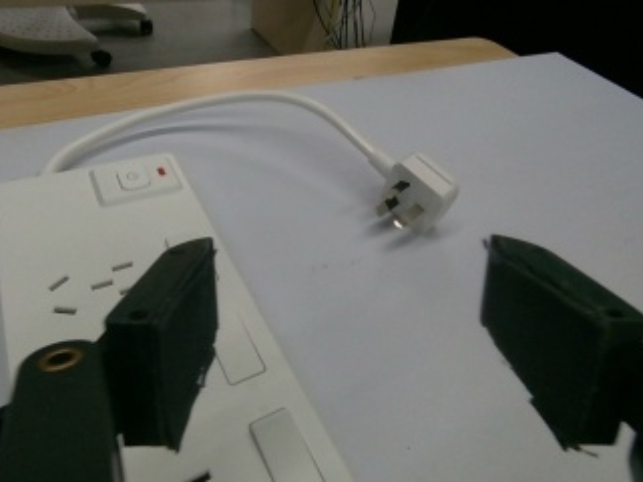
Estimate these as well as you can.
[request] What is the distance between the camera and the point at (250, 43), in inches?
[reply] 72.3 inches
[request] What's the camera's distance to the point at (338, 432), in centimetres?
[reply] 16.6 centimetres
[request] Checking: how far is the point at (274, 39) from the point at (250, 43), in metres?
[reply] 0.125 metres
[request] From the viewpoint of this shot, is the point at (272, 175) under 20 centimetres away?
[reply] No
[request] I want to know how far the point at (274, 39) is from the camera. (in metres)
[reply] 1.777 metres
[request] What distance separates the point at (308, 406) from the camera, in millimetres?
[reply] 146 millimetres
